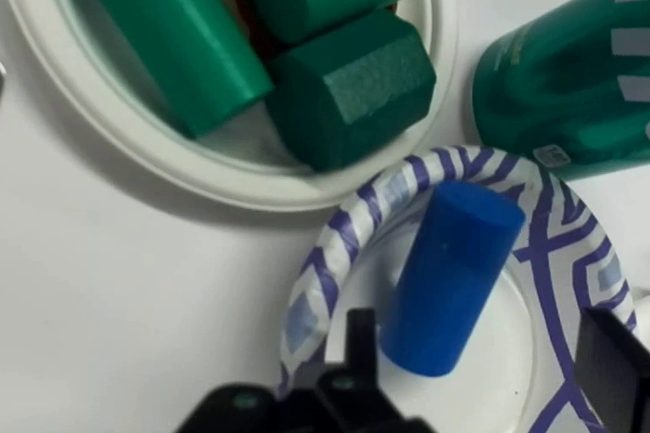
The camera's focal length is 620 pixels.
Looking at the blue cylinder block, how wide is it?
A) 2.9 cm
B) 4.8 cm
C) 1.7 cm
A)
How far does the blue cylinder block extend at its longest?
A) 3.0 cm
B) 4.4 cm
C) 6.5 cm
C)
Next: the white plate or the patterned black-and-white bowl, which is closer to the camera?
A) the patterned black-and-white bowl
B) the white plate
B)
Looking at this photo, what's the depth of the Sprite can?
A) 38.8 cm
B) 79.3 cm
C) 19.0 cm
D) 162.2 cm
C)
